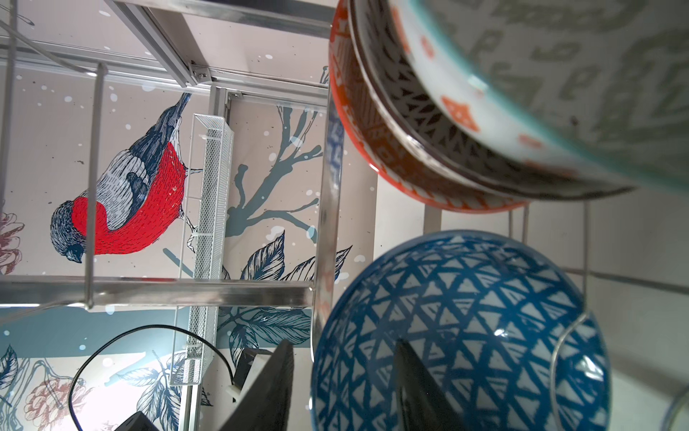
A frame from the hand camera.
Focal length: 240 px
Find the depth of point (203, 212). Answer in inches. 20 in
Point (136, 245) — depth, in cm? 51 cm
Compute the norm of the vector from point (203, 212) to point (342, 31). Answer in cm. 50 cm
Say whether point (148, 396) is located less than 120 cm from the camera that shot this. yes
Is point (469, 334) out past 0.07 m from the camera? yes
